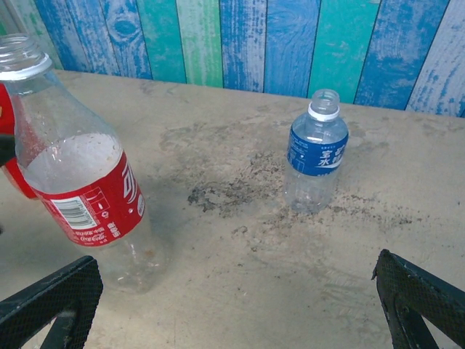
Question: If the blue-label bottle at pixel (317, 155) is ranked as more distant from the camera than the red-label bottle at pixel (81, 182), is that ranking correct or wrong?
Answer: correct

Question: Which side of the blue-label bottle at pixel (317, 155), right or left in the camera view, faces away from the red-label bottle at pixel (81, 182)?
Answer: right

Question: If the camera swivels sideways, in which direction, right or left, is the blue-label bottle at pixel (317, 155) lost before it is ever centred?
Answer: left

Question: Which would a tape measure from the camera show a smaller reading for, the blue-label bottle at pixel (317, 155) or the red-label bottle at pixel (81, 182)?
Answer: the red-label bottle

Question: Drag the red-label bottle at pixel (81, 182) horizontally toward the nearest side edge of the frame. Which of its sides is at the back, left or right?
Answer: right

